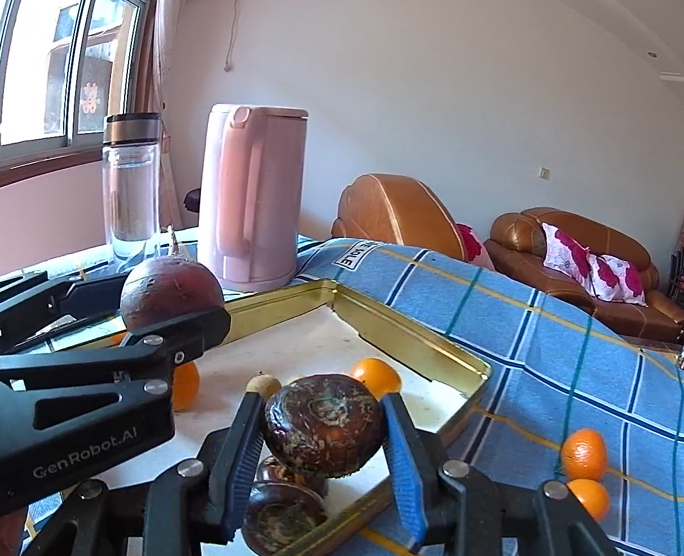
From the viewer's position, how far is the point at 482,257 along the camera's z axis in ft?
6.221

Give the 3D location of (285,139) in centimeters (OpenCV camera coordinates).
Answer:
(-6.2, -16.0, 36.9)

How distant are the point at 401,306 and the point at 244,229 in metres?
0.198

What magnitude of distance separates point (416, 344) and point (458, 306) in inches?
4.27

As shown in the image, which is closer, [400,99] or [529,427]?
[529,427]

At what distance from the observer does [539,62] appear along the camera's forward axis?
2071mm

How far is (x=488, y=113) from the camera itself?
88.70 inches

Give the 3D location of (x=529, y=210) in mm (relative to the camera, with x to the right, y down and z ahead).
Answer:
(1537, -585, 2506)

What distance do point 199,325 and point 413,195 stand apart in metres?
1.330

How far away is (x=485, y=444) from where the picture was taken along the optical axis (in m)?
0.235

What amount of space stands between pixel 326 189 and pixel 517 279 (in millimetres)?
1452

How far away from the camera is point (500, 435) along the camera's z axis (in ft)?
0.803

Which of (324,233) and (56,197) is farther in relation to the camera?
(324,233)

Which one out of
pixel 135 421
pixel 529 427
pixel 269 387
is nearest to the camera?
pixel 135 421

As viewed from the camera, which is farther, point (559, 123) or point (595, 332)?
point (559, 123)

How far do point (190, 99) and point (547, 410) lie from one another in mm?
2667

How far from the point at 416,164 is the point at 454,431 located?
2.434 meters

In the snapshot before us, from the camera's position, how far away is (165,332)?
0.117 metres

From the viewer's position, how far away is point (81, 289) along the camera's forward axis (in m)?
0.133

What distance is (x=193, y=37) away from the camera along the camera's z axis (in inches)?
75.19

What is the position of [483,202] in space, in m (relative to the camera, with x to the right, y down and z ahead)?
(1.106, -0.604, 2.511)

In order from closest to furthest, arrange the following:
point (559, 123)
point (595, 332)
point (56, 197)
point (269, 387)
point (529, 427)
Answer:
point (269, 387) → point (529, 427) → point (595, 332) → point (56, 197) → point (559, 123)

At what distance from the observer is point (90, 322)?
296mm
